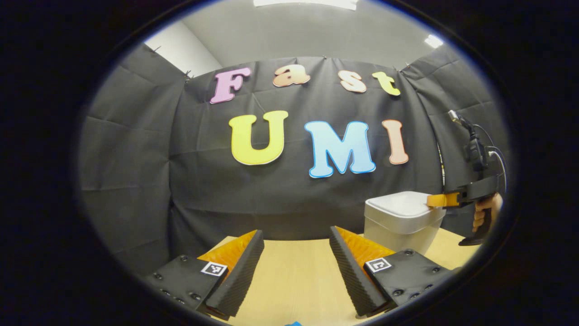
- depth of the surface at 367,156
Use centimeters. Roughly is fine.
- The depth is 74cm.
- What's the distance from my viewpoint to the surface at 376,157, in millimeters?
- 742mm from the camera.
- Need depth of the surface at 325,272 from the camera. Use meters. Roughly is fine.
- It's about 0.37m away.
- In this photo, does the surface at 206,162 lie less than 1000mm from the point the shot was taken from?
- yes
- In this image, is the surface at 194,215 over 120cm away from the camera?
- no
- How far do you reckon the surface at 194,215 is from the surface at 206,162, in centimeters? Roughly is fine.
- About 40cm apart.
